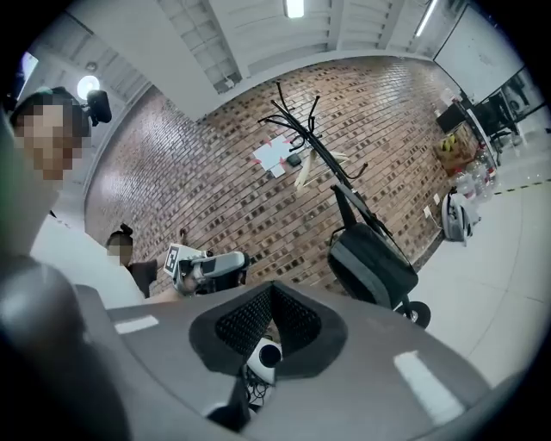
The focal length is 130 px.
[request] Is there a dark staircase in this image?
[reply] no
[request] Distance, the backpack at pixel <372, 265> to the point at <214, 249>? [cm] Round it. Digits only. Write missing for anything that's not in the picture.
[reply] 107
